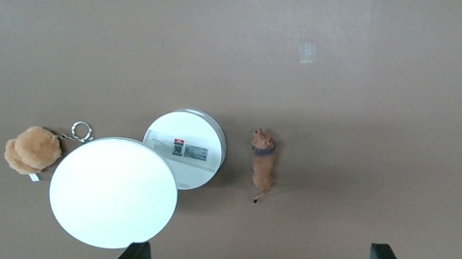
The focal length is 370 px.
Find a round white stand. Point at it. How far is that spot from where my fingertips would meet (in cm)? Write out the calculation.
Where the fingertips would meet: at (262, 252), depth ≈ 16.4 cm
Round white stand: at (112, 188), depth ≈ 36.3 cm
Forward = object depth - fingertip depth = 36.3 - 16.4 = 19.9 cm
Right of the fingertips ≈ -15.9 cm
Down from the fingertips ≈ 1.3 cm
Straight-line distance = sqrt(forward^2 + right^2 + down^2) = sqrt(19.9^2 + (-15.9)^2 + 1.3^2) = 25.5 cm
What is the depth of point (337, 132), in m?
0.565
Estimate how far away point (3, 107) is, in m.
0.575
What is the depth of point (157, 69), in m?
0.559
